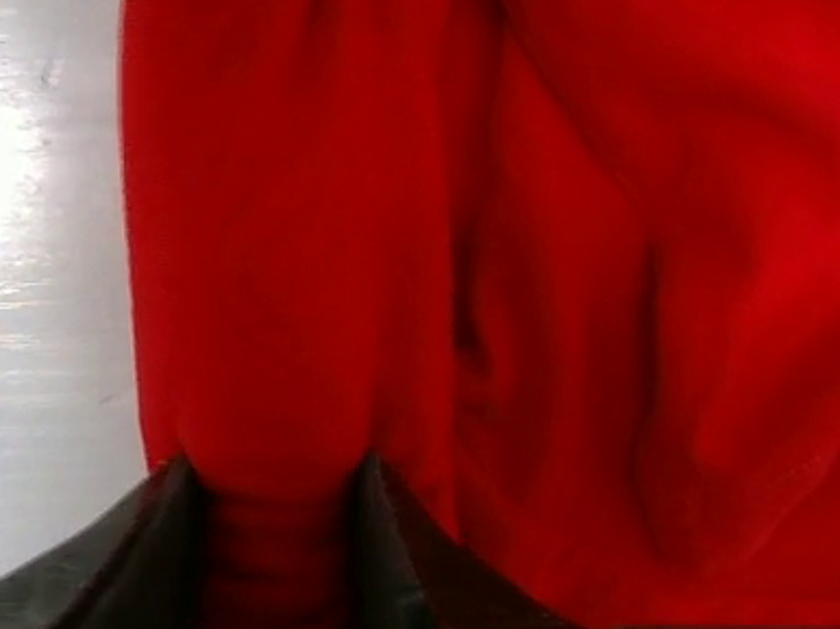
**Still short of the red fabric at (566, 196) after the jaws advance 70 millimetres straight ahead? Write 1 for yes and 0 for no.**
0

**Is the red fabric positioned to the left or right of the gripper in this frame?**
right

